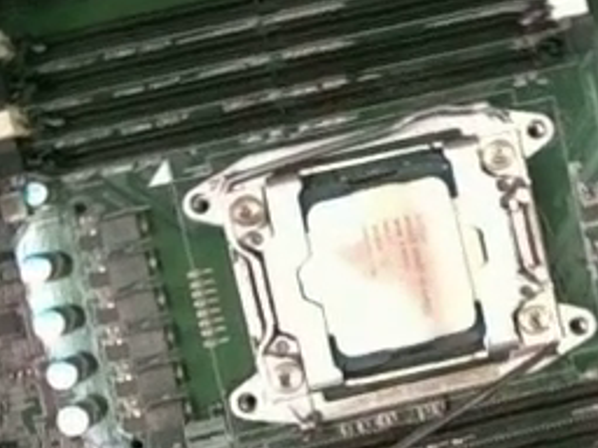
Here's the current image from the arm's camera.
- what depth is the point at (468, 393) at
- Approximately 0.253 meters
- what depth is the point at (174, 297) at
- Approximately 0.261 meters
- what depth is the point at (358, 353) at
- Approximately 0.250 meters
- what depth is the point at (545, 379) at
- Approximately 0.252 meters
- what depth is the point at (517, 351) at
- Approximately 0.251 meters
